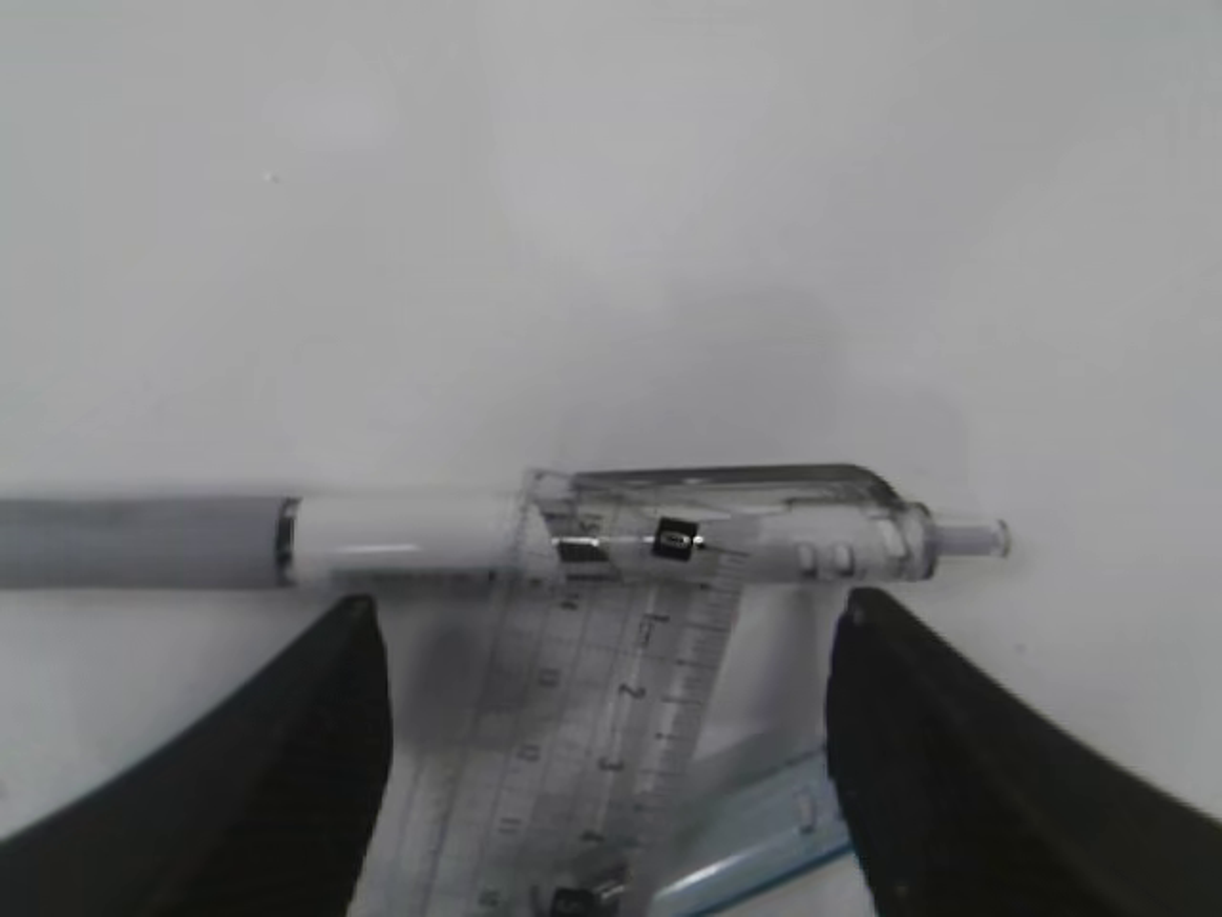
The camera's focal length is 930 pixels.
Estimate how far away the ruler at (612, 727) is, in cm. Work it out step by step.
Real size ≈ 2.8 cm
Edges: (480, 688), (692, 752)
Size in the image = √((692 − 480)² + (752 − 688)²) = 221 px
Depth = focal length × real size / size in the image = 930 × 2.8 / 221 = 11.8 cm
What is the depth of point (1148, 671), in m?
0.138
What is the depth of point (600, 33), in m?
0.125
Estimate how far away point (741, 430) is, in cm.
13.0
